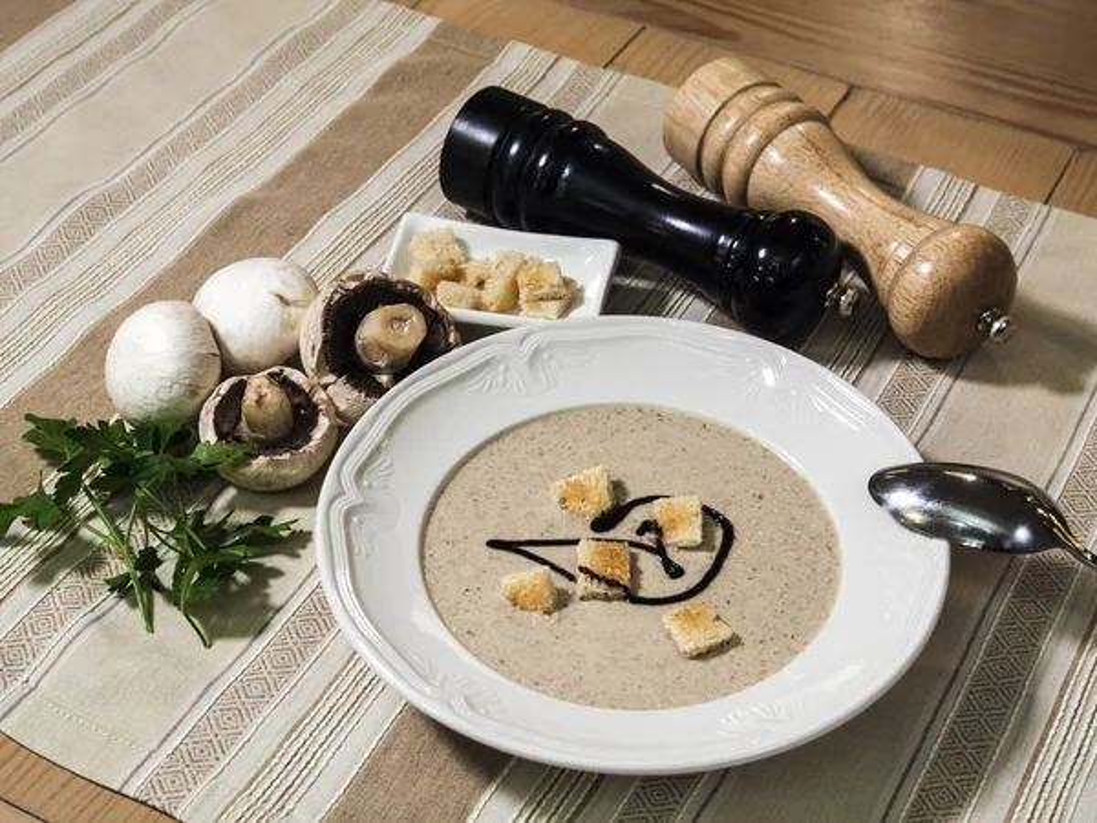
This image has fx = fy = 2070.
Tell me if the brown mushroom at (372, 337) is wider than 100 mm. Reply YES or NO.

NO

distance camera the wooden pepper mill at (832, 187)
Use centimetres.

80.0

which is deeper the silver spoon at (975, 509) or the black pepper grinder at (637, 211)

black pepper grinder

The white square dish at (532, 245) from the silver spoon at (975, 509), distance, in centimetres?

21.7

